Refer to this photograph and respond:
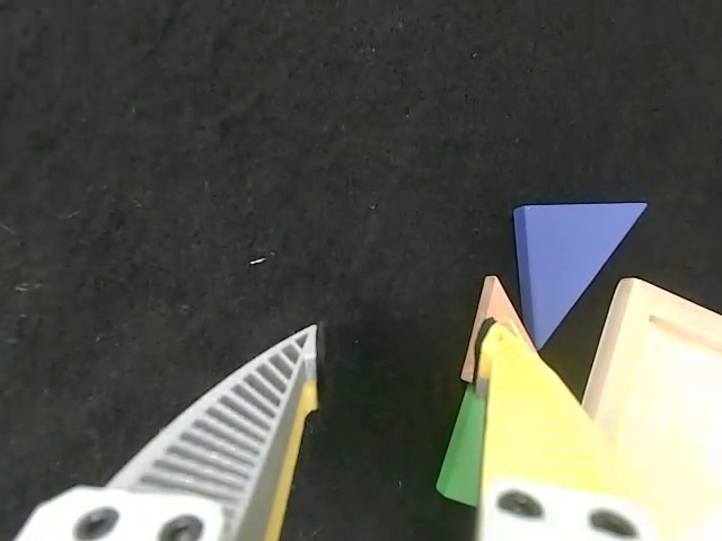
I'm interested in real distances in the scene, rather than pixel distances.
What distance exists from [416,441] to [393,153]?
3.62 inches

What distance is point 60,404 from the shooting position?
0.142 metres

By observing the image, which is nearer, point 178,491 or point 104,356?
point 178,491

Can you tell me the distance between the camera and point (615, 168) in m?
0.183

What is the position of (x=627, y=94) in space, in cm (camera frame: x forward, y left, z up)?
(18.6, -10.0, 6.1)

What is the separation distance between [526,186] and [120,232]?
13.0 cm

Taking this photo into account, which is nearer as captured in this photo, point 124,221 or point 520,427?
point 520,427

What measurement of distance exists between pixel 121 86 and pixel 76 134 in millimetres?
19

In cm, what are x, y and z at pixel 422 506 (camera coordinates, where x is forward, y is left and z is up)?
(16.0, -2.3, -7.5)

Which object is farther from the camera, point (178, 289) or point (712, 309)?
point (712, 309)

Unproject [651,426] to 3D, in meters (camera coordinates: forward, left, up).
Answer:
(0.172, -0.101, -0.054)

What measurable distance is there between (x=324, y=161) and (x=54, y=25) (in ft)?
0.286

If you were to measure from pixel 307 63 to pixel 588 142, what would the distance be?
101 millimetres

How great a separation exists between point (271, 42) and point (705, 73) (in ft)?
0.535

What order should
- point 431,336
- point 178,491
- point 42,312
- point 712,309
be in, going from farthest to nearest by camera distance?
1. point 712,309
2. point 431,336
3. point 42,312
4. point 178,491

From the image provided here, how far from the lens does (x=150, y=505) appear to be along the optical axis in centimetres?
7.1

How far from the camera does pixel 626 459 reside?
0.169 metres

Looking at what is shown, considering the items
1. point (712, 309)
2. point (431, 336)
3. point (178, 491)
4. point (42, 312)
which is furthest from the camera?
point (712, 309)

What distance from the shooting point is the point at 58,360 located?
0.468 ft

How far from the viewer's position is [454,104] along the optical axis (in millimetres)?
172

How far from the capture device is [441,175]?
17.0cm

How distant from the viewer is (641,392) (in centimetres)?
17.1

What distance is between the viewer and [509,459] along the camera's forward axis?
0.086 m
